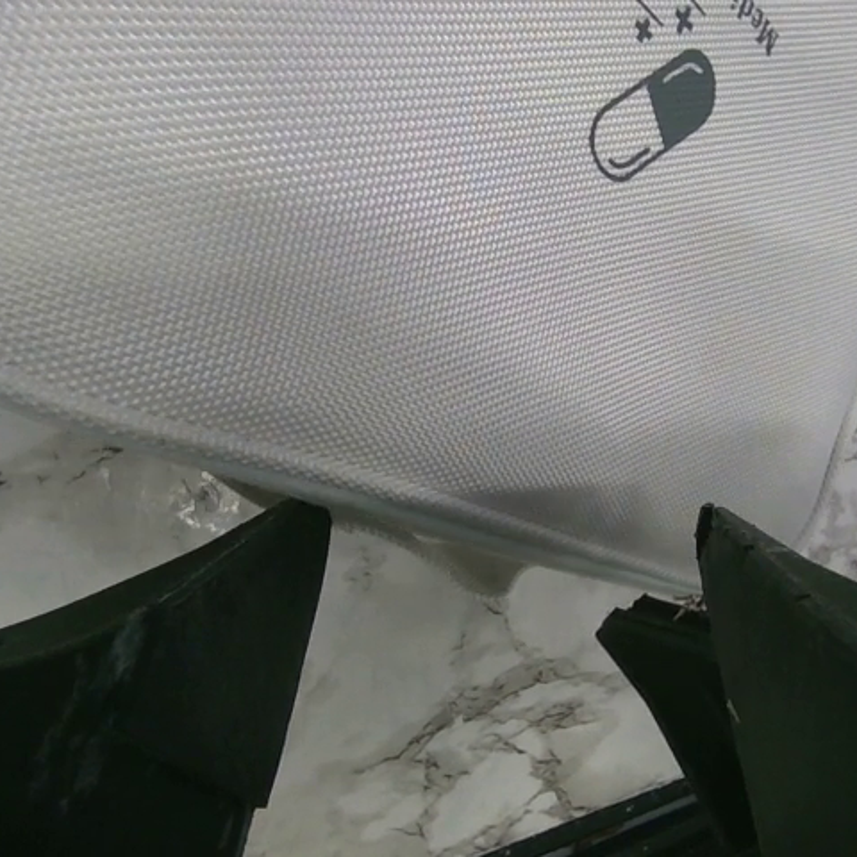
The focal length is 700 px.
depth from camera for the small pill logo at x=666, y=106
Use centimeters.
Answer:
roughly 15.4 cm
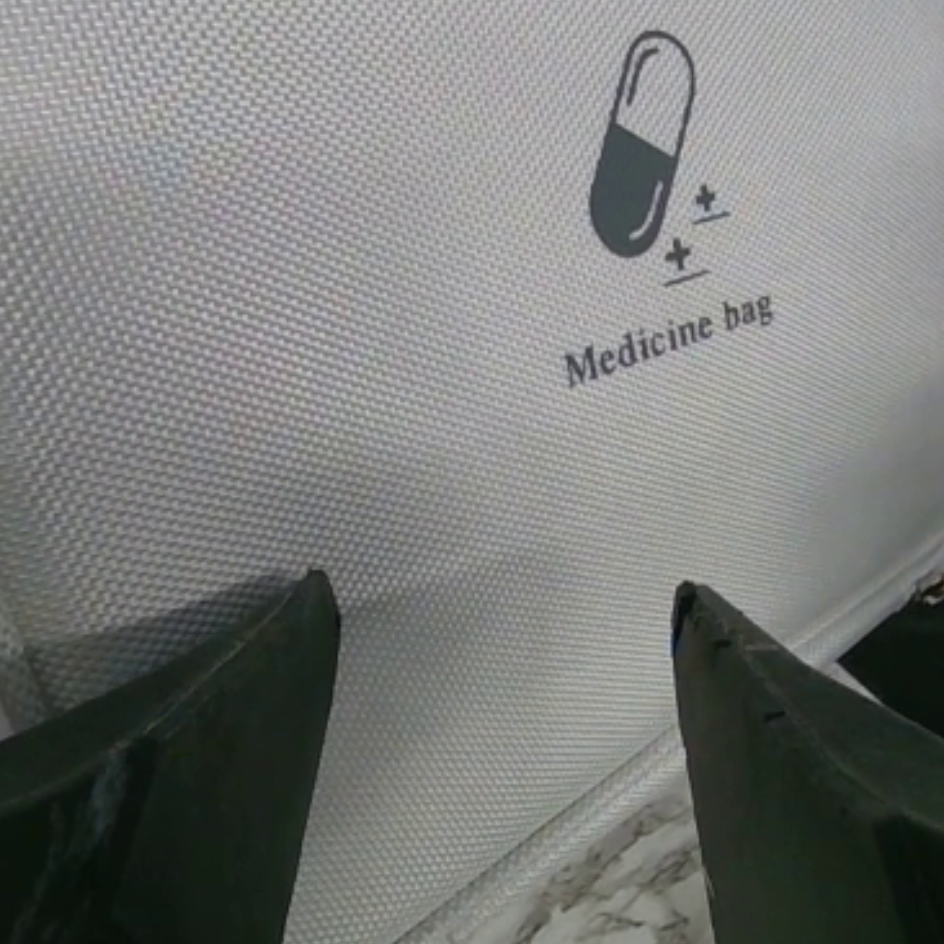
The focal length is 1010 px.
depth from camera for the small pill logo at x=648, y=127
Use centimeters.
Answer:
roughly 17.4 cm
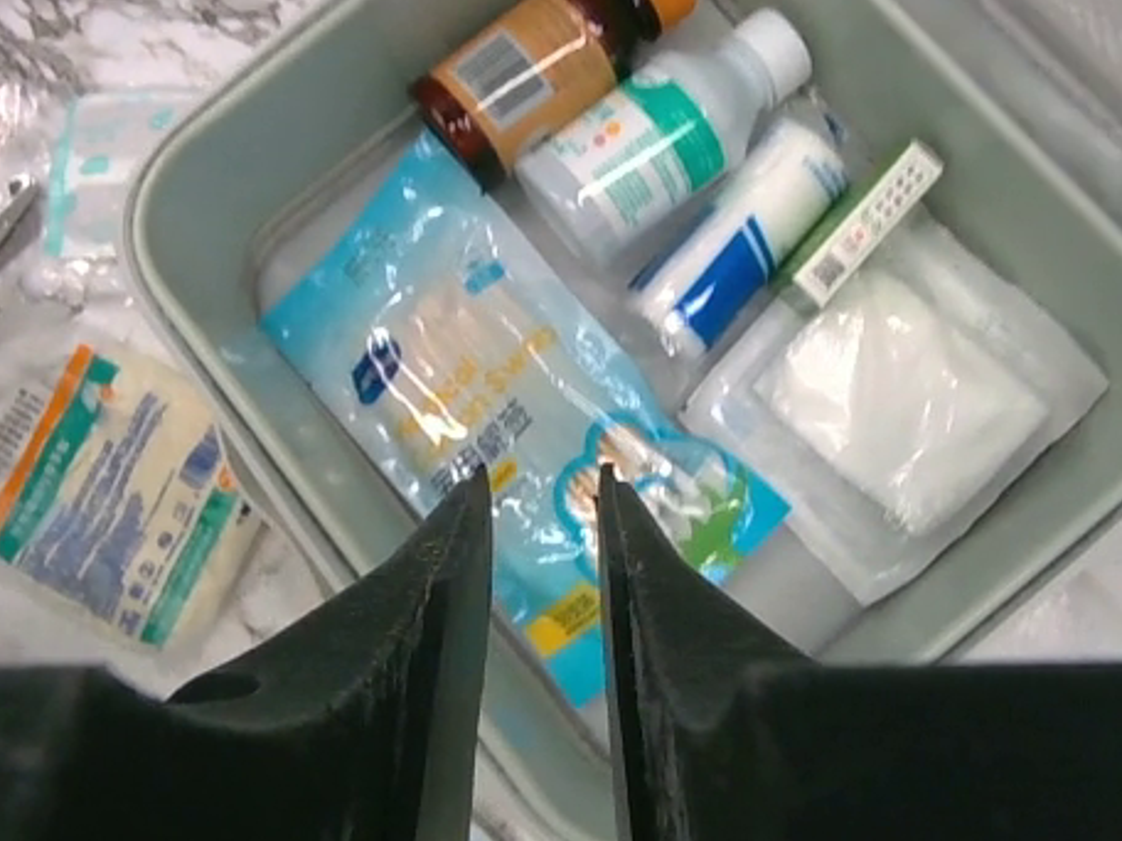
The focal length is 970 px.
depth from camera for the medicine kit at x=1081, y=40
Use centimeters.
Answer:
roughly 24.7 cm
